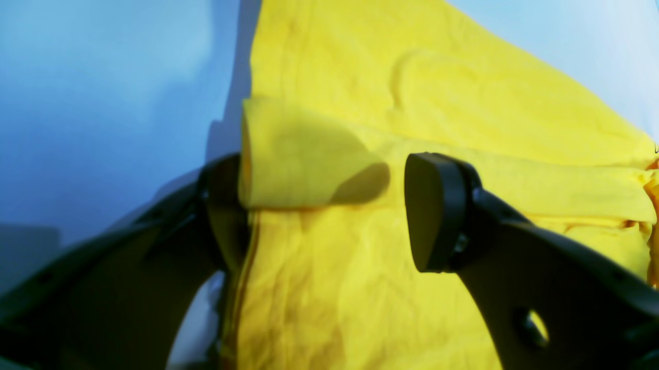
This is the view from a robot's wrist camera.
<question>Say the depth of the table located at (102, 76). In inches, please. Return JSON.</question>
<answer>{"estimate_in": 4.0}</answer>
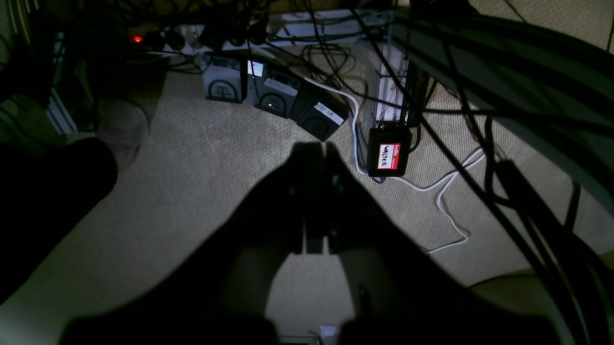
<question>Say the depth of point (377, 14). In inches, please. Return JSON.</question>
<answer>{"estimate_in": 18.1}</answer>
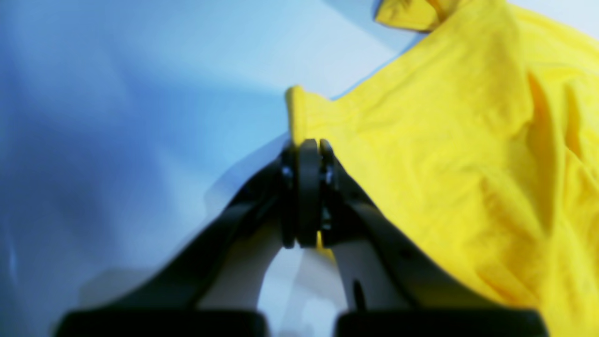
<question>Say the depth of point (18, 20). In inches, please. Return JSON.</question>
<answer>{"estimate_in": 9.4}</answer>
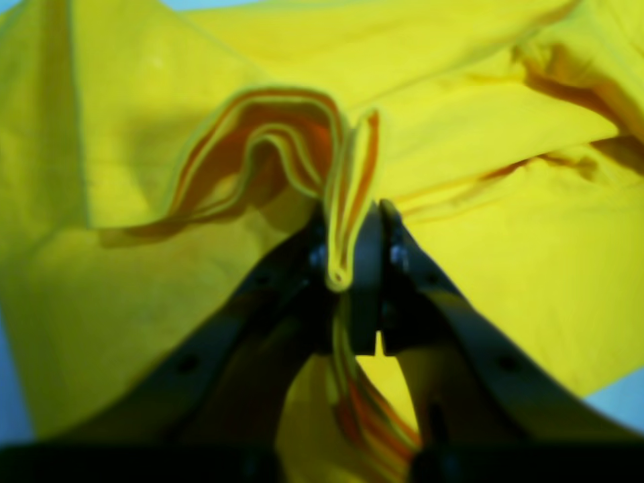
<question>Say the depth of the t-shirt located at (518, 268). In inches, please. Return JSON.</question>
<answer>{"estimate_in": 7.1}</answer>
